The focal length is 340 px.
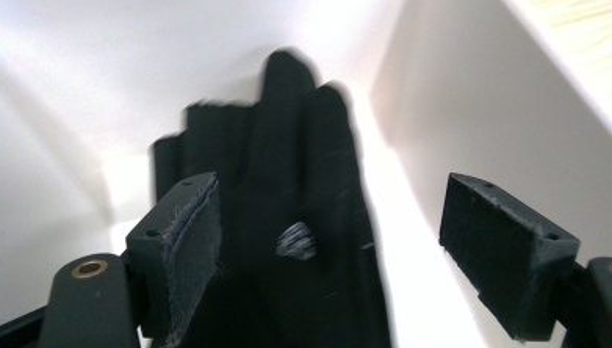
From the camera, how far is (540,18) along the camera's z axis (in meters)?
0.339

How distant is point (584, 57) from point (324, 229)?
32.0cm

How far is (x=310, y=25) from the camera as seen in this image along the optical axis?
0.638ft

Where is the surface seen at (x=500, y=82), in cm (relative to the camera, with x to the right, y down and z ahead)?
(9.5, -4.5, 16.6)

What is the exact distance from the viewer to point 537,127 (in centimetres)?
15.4

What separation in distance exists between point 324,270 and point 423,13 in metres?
0.156

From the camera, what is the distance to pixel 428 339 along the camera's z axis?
21.3 cm

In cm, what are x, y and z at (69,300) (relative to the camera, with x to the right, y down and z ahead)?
(-3.9, 2.1, 5.5)

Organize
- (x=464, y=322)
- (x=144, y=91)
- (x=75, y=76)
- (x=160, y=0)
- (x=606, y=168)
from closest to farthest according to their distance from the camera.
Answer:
(x=606, y=168), (x=160, y=0), (x=75, y=76), (x=144, y=91), (x=464, y=322)

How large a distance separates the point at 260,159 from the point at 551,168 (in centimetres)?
14.2

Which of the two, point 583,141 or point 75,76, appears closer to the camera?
point 583,141

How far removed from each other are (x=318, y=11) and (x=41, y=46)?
0.449 ft

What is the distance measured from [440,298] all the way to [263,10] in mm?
205

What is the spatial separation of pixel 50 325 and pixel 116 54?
15.5 centimetres

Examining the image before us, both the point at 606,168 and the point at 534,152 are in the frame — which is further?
the point at 534,152

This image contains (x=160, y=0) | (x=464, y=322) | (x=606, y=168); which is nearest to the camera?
(x=606, y=168)

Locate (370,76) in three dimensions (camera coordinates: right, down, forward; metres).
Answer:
(0.047, -0.072, 0.252)

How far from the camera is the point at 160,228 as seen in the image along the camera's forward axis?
0.069 meters

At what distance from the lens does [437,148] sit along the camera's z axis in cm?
22.1

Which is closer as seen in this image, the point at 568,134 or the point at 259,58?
the point at 568,134

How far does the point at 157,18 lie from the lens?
15.9cm

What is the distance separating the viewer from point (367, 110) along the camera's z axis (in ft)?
0.915

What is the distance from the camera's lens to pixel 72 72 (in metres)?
0.170
